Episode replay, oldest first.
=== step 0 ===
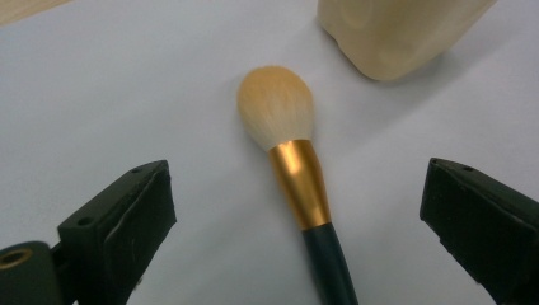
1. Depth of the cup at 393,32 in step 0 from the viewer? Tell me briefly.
Depth: 14.4 centimetres.
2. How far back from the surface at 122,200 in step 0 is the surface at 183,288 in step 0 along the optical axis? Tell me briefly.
My estimate is 7.7 centimetres.
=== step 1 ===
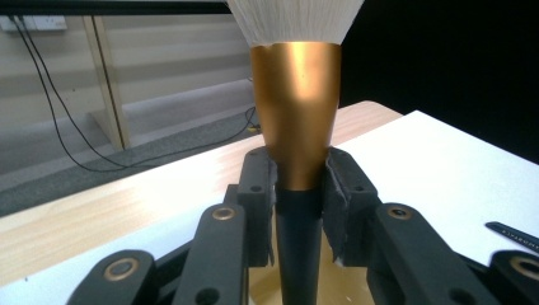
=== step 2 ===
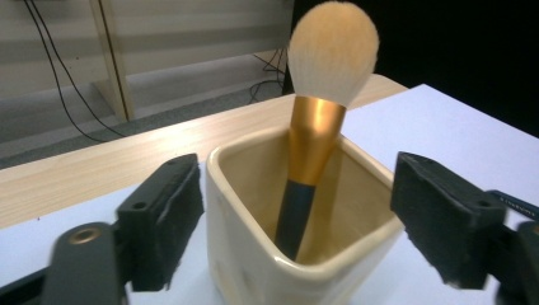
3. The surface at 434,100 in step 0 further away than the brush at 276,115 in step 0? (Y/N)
Y
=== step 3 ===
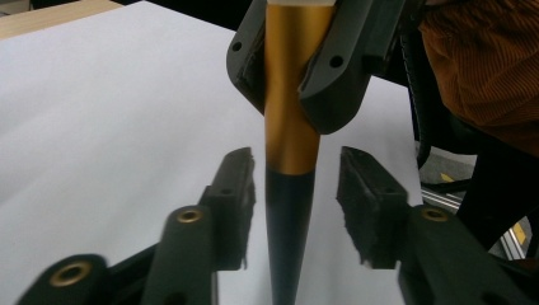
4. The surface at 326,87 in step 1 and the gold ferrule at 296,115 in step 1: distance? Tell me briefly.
About 1.1 centimetres.
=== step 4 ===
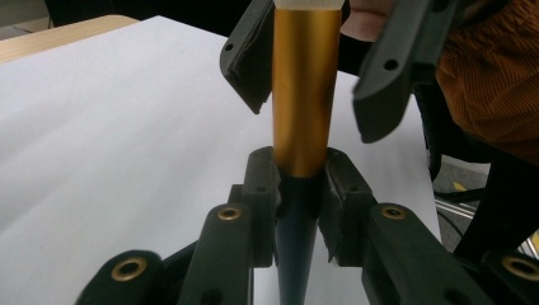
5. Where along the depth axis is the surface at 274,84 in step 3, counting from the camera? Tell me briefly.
It's roughly 7.4 centimetres from the lens.
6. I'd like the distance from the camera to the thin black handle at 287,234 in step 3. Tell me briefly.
The camera is 10.7 centimetres from the thin black handle at 287,234 in step 3.
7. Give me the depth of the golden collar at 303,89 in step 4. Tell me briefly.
Roughly 7.2 centimetres.
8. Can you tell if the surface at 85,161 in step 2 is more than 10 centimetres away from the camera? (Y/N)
Y
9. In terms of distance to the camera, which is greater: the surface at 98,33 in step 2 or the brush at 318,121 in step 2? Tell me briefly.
Farther: the surface at 98,33 in step 2
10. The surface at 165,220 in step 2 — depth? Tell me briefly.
Roughly 6.8 centimetres.
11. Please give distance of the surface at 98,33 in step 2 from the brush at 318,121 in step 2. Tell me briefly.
Roughly 123.6 centimetres.
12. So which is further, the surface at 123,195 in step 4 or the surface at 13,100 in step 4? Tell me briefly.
The surface at 13,100 in step 4.
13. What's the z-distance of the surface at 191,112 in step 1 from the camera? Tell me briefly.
It's about 167.1 centimetres away.
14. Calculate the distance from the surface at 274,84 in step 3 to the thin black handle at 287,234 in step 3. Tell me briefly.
That's roughly 6.0 centimetres.
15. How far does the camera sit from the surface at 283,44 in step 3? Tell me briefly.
Roughly 6.8 centimetres.
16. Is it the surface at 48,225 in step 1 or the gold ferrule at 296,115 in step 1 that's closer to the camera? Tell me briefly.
The gold ferrule at 296,115 in step 1 is closer.
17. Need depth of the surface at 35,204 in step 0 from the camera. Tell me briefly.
About 15.7 centimetres.
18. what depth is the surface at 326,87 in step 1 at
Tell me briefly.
I'd say 7.5 centimetres.
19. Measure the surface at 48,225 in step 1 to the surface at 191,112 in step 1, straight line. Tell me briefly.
roughly 146.8 centimetres
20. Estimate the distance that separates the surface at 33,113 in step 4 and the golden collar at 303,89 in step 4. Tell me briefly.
Straight line: 30.5 centimetres.
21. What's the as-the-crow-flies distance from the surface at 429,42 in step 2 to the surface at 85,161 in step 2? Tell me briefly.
About 104.6 centimetres.
